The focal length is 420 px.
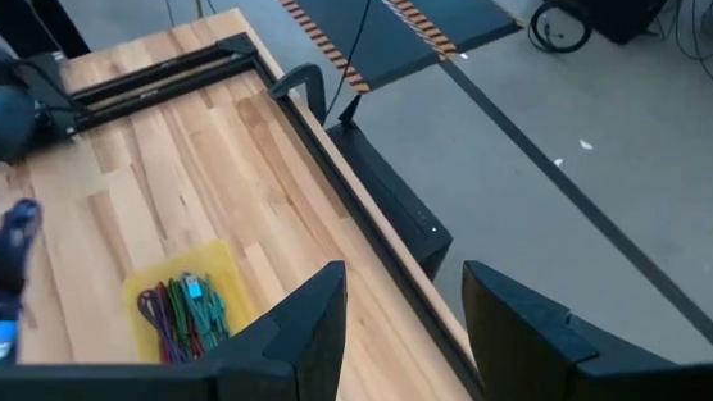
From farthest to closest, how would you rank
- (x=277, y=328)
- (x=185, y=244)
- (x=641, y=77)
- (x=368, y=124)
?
(x=641, y=77)
(x=368, y=124)
(x=185, y=244)
(x=277, y=328)

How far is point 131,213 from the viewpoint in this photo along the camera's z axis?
2.000 feet

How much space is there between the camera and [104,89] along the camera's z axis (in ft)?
2.329

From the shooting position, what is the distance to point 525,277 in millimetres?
1519

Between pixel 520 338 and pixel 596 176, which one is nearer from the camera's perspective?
pixel 520 338

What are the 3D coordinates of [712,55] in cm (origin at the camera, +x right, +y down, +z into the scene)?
(195.7, -79.7, 222.9)

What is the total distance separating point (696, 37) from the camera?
2.307 metres

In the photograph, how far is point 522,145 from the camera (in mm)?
1846

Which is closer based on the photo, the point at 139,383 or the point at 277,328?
the point at 139,383

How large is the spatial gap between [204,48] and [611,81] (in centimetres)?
208.9

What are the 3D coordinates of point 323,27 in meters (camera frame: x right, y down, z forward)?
(-0.168, -0.900, 2.188)

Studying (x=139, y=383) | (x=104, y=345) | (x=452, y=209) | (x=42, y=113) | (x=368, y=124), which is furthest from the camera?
(x=368, y=124)

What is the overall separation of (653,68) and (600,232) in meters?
1.154

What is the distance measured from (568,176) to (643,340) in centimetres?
69.8

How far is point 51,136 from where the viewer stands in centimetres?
66.1

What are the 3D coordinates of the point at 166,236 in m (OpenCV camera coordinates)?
(-0.267, 0.051, 0.593)

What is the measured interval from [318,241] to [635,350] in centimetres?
54.4

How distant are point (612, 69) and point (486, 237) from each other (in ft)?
4.258

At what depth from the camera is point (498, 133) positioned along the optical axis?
1876 millimetres

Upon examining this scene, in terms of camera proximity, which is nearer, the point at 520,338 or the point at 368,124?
the point at 520,338

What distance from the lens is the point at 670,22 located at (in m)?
2.338

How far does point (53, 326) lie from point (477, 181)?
4.984ft

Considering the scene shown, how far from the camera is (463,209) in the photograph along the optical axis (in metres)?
1.661
